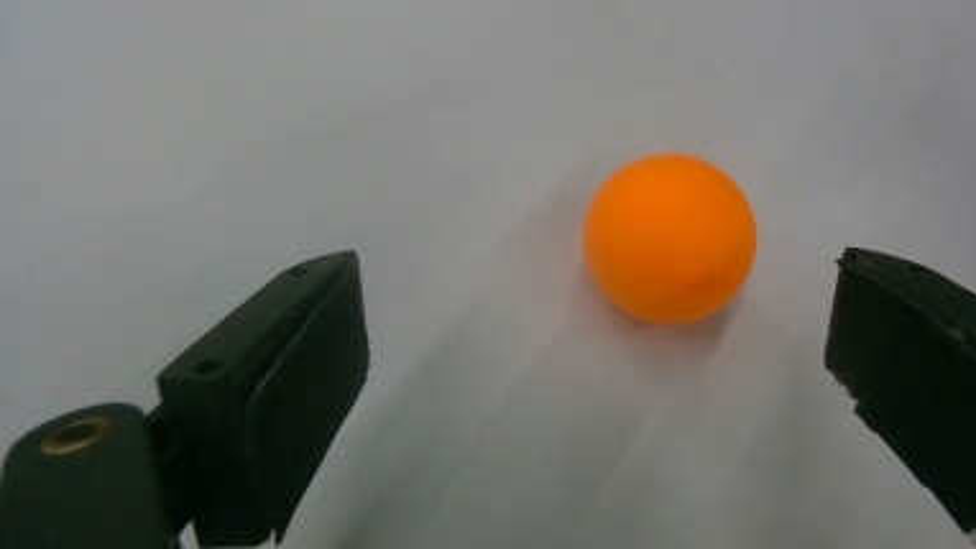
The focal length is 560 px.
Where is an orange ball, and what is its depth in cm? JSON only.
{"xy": [670, 223], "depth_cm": 11.6}
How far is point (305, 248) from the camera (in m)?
0.139
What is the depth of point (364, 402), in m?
0.121
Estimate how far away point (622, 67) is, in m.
0.195
